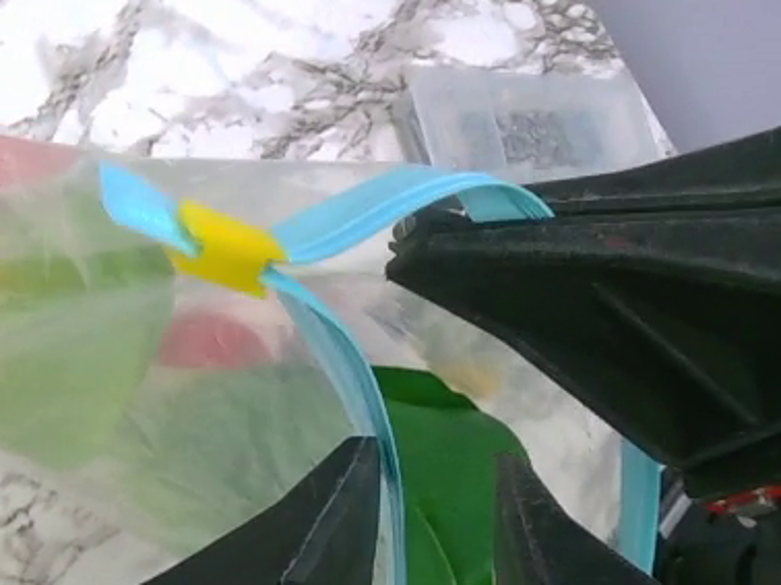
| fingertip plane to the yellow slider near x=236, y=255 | 3.4 cm |
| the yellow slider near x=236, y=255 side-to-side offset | 3.7 cm left |
